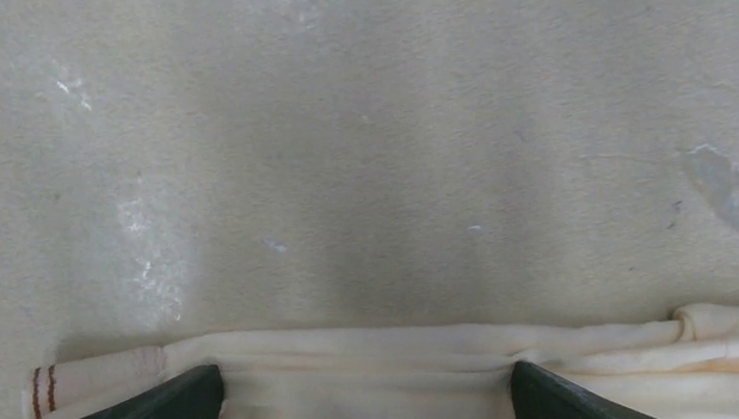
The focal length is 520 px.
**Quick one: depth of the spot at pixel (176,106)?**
142 mm

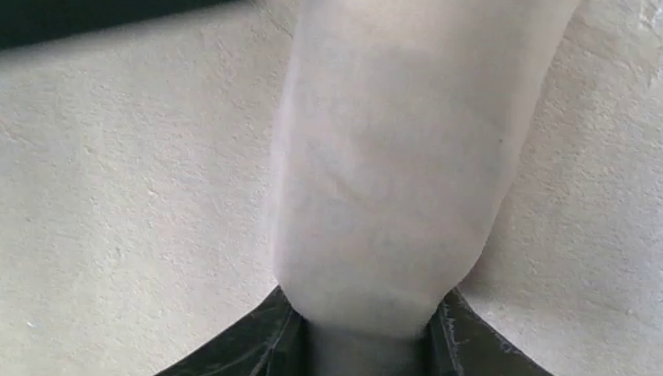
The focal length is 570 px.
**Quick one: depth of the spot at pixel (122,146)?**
180 mm

